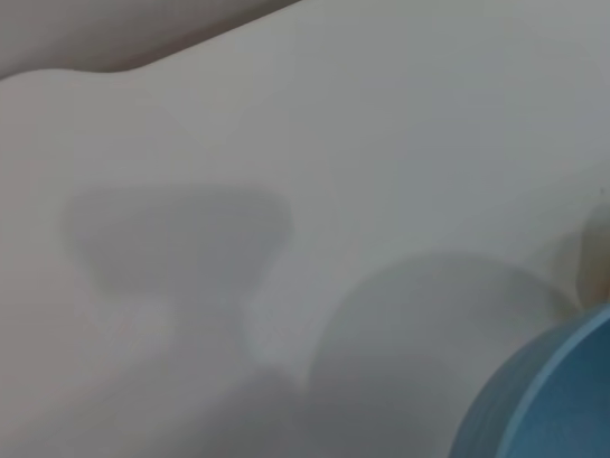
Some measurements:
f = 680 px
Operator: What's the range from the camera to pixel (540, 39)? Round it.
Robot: Around 40 cm.
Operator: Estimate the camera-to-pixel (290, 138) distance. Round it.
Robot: Around 36 cm.
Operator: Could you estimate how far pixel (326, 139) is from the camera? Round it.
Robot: Around 36 cm.
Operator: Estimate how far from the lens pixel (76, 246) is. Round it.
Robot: Around 33 cm.
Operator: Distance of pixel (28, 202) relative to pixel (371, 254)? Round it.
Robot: Around 17 cm.
